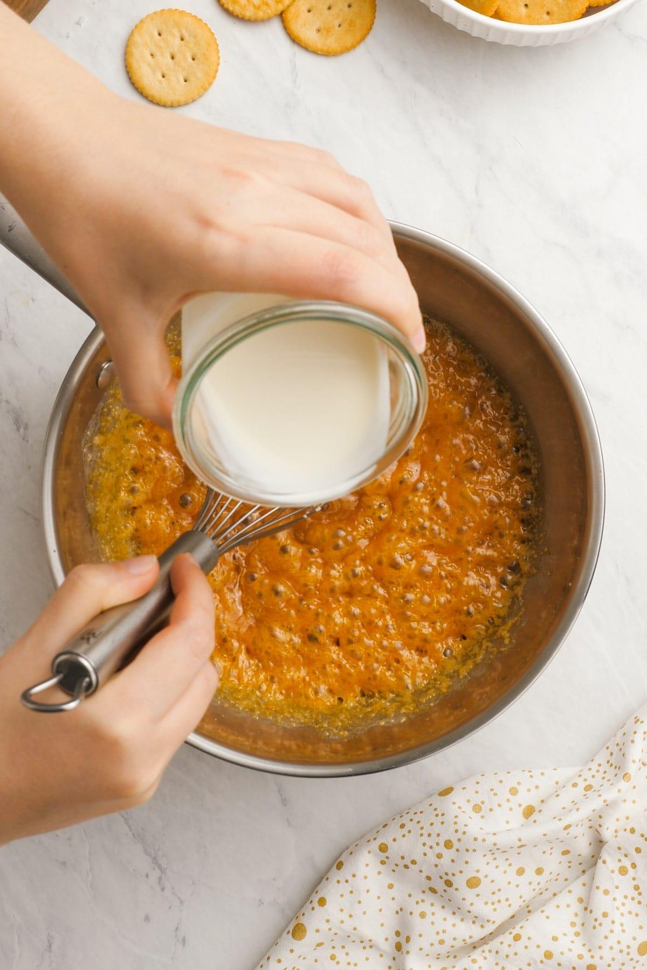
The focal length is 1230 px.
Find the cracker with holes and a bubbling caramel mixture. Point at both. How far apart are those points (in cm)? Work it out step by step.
Cracker with holes: at (172, 57), depth ≈ 58.5 cm
Bubbling caramel mixture: at (352, 558), depth ≈ 56.0 cm
Difference in the image plane ≈ 25.2 cm
Depth difference = 58.5 − 56.0 = 2.5 cm
Total distance = √(difference in the image plane² + depth difference²) = √(25.2² + 2.5²) = 25.3 cm
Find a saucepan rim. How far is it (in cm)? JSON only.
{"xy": [584, 560], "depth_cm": 51.9}
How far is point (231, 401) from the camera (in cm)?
41.6
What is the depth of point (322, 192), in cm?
41.1
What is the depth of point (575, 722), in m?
0.599
